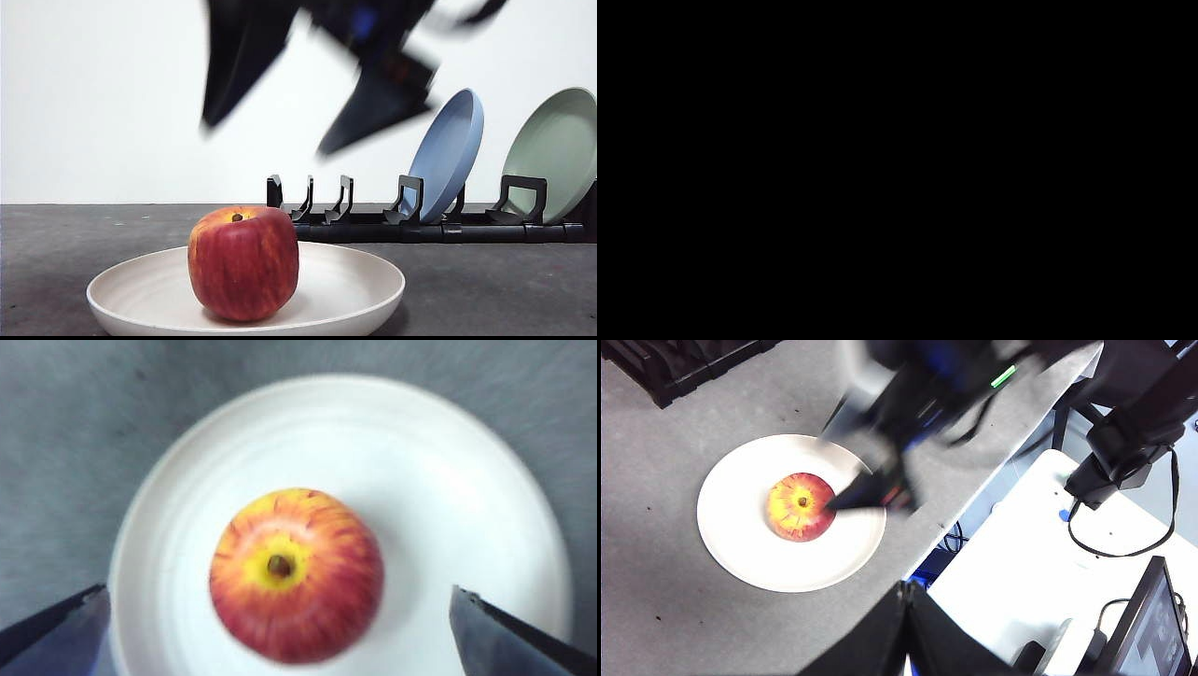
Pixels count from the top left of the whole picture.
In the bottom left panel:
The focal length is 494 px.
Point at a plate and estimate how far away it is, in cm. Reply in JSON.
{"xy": [459, 493], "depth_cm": 24.1}
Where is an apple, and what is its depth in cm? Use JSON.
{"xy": [296, 572], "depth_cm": 17.8}
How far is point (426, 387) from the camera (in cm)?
27.2
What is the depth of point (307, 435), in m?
0.264
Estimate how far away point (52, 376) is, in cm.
30.2
